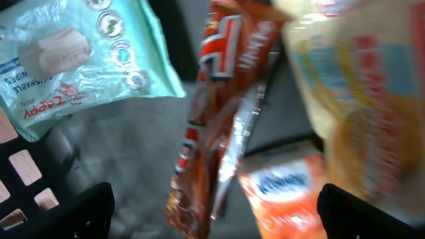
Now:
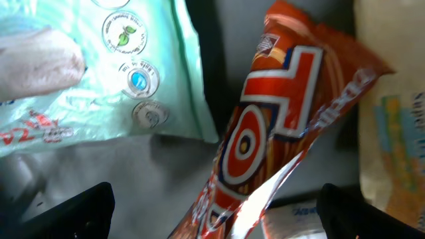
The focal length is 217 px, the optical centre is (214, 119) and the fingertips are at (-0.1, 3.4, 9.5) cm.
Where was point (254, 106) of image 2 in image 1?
[203, 64]
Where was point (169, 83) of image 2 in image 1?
[142, 54]
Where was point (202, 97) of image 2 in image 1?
[168, 62]
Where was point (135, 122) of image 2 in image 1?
[126, 85]
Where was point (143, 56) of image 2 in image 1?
[123, 38]
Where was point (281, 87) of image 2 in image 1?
[212, 44]
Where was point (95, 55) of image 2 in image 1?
[95, 41]
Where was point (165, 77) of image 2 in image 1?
[139, 50]
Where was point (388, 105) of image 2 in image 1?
[298, 49]
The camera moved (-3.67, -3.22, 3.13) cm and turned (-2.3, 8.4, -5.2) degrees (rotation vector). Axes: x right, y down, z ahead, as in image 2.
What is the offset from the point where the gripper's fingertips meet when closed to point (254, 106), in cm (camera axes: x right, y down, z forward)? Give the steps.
In image 1: (203, 64)
Lens distortion: small
With the camera's turn undone = (203, 64) rotated by (2.3, -8.4, 5.2) degrees = (176, 51)
Disparity in x = 176 − 254 = -78 px
Pixels from centre = 176 − 214 = -38 px
Depth = (focal length × move right − pixels from centre × move ahead) ÷ disparity = (217 × (-3.67) − (-38) × 3.13) ÷ (-78) = (-796.39 − (-118.94)) ÷ (-78) = -677.45 ÷ (-78) = 8.7 cm
Right of the camera = (x − centre x) × depth ÷ focal length = (254 − 214) × 8.7 ÷ 217 = 1.6 cm
Down from the camera = (y − centre y) × depth ÷ focal length = (106 − 119) × 8.7 ÷ 217 = -0.5 cm
Offset = (right, down, depth) − fingertips = (1.6, -0.5, 8.7) − (-0.1, 3.4, 9.5) = (1.7, -3.9, -0.8) cm
If I closed now, would that point be between the fingertips? no
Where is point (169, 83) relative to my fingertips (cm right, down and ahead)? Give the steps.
In image 1: (142, 54)
Lens distortion: small
With the camera's turn undone = (142, 54) rotated by (2.3, -8.4, 5.2) degrees = (111, 32)
Disparity in x = 111 − 169 = -58 px
Pixels from centre = 111 − 214 = -103 px
Depth = (focal length × move right − pixels from centre × move ahead) ÷ disparity = (217 × (-3.67) − (-103) × 3.13) ÷ (-58) = (-796.39 − (-322.39)) ÷ (-58) = -474 ÷ (-58) = 8.2 cm
Right of the camera = (x − centre x) × depth ÷ focal length = (169 − 214) × 8.2 ÷ 217 = -1.7 cm
Down from the camera = (y − centre y) × depth ÷ focal length = (83 − 119) × 8.2 ÷ 217 = -1.4 cm
Offset = (right, down, depth) − fingertips = (-1.7, -1.4, 8.2) − (-0.1, 3.4, 9.5) = (-1.6, -4.8, -1.3) cm
If I closed now, would that point be between the fingertips? no
